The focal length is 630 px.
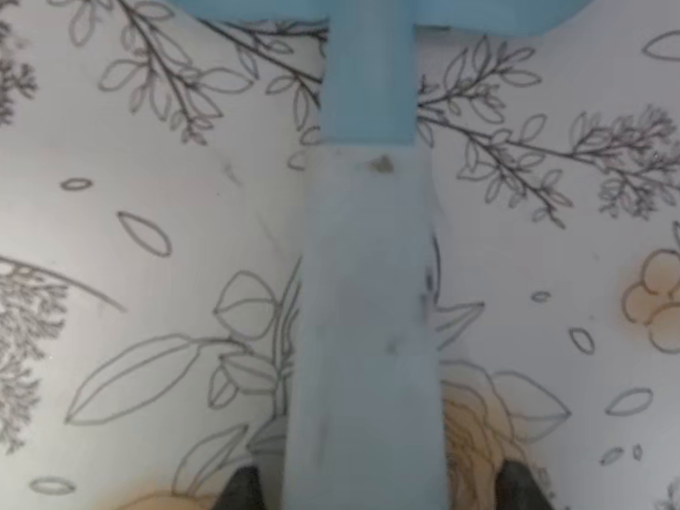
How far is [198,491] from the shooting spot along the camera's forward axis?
10.6 cm

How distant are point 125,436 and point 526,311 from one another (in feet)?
0.216

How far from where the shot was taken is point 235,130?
3.64 inches

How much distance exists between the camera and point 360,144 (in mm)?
86

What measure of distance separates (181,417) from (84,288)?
0.024 metres

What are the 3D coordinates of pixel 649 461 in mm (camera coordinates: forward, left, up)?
(117, -56, -34)

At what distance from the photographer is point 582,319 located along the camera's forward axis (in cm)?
10.8

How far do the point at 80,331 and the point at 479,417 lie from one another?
65 millimetres

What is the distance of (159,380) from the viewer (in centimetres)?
10.0

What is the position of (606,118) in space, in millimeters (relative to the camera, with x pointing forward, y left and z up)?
(100, -45, 21)

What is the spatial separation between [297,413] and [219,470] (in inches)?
1.02

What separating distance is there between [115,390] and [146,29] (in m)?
0.050

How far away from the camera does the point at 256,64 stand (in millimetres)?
90

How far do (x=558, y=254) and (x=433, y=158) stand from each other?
0.088 ft

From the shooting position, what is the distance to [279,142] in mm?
94

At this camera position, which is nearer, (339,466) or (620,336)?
(339,466)

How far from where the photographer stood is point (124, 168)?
0.092 metres

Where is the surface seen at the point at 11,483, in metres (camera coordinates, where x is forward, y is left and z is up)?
(0.101, 0.048, -0.030)

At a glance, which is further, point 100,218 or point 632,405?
point 632,405

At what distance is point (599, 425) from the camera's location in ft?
0.373
